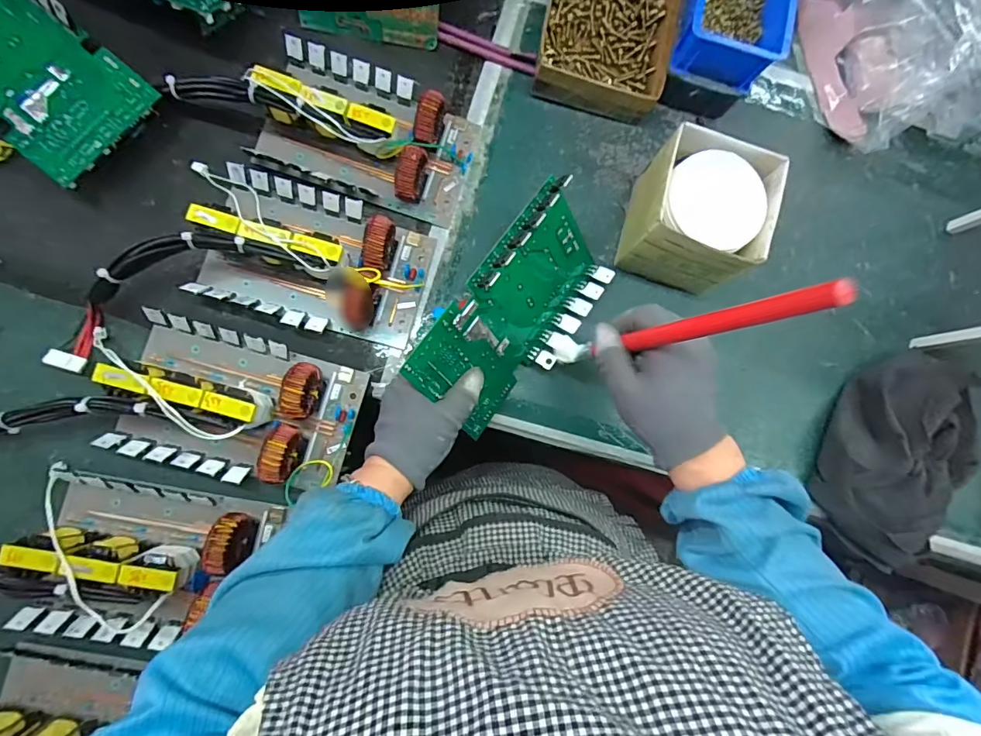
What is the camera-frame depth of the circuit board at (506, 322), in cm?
43.8
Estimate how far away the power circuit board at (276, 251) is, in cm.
45.2
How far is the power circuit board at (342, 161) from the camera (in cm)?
46.7
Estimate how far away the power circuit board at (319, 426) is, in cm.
42.8
